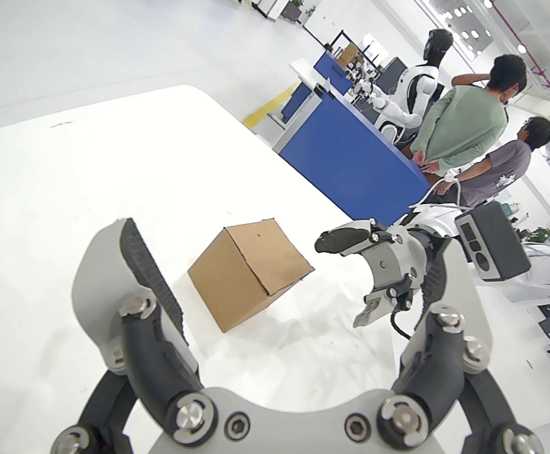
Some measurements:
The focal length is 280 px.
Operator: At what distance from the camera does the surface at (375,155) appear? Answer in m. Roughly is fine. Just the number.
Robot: 1.1
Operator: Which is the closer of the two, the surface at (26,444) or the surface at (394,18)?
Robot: surface at (26,444)
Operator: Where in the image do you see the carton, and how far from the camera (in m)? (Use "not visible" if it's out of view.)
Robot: (250,273), 0.3 m
